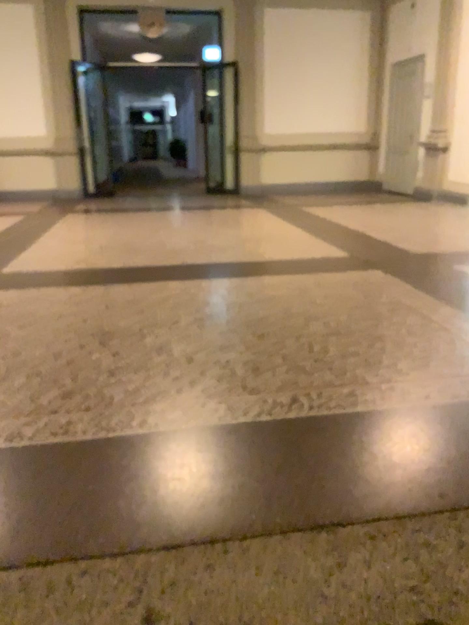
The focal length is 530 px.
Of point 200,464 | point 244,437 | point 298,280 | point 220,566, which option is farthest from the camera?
point 298,280

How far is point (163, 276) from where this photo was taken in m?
3.70

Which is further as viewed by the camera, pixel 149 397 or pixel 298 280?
pixel 298 280

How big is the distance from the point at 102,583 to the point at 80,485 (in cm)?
37

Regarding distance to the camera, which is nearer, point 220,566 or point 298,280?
point 220,566

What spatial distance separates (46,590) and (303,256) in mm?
3378

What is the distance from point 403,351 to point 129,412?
4.00 ft

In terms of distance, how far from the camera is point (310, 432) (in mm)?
1715

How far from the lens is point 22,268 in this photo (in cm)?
403

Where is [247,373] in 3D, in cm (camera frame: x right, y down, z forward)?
(5, 28, 216)

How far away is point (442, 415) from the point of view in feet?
5.92

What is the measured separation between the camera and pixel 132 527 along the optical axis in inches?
51.3

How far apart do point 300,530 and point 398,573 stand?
0.79ft

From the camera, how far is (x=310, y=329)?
2.62 meters

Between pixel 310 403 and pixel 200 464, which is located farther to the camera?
pixel 310 403

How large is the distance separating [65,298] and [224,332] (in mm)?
1186

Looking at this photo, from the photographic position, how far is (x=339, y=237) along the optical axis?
16.1 feet

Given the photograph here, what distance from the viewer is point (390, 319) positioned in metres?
2.74

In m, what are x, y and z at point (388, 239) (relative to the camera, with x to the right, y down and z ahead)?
(1.38, -0.59, 4.72)

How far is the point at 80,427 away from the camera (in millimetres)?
1783

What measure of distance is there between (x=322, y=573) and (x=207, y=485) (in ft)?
1.34

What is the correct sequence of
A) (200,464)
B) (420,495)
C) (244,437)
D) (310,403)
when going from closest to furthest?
(420,495), (200,464), (244,437), (310,403)

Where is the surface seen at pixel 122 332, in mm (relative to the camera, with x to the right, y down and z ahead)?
(-558, 132, 2660)
